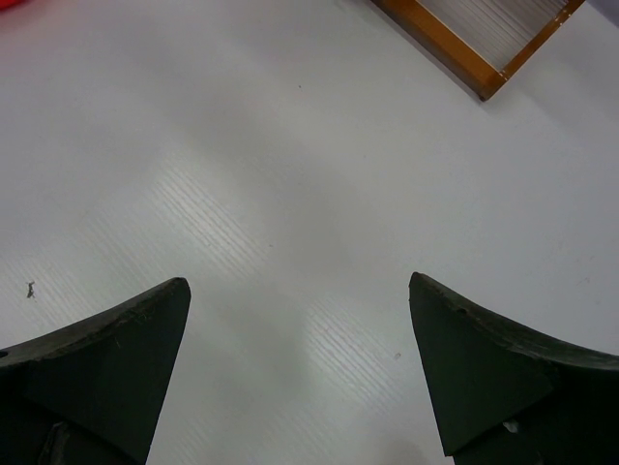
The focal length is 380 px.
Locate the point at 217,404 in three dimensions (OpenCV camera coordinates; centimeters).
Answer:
(-7.1, 12.6, 28.4)

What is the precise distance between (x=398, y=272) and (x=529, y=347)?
254 mm

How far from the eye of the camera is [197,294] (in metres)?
0.303

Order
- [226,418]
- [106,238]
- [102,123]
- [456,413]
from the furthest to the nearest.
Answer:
[102,123] → [106,238] → [226,418] → [456,413]

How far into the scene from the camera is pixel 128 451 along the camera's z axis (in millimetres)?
99

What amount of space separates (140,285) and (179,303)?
18.2cm

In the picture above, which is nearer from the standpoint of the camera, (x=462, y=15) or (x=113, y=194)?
(x=113, y=194)

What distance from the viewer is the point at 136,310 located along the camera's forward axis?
10.6cm

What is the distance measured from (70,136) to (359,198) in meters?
0.253

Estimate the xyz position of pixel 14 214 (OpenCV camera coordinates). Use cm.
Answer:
(-23.6, -1.6, 29.9)

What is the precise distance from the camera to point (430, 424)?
0.301m

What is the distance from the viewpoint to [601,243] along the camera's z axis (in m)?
0.363

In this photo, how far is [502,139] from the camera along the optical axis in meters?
0.378

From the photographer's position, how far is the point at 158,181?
321 millimetres

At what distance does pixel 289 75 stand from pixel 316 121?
2.14 inches

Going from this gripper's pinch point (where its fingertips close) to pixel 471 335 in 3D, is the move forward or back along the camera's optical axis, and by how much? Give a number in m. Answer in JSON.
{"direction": "back", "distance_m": 0.059}

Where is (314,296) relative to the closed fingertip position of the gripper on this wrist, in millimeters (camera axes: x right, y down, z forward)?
(8, 31, 165)

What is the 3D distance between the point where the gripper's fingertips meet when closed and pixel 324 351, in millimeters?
172

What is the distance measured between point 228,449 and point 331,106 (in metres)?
0.301

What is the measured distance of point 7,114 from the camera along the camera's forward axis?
31.8cm

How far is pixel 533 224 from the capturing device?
0.359m

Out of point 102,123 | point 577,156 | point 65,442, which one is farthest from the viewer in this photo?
point 577,156

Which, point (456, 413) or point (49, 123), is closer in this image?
point (456, 413)

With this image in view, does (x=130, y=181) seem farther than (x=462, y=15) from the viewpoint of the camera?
No

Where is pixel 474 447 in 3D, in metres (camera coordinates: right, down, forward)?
(0.039, 0.051, 0.091)

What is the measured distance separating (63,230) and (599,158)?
50.6cm

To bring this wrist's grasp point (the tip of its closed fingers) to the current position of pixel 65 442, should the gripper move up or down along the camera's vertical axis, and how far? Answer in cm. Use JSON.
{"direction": "down", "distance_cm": 2.2}
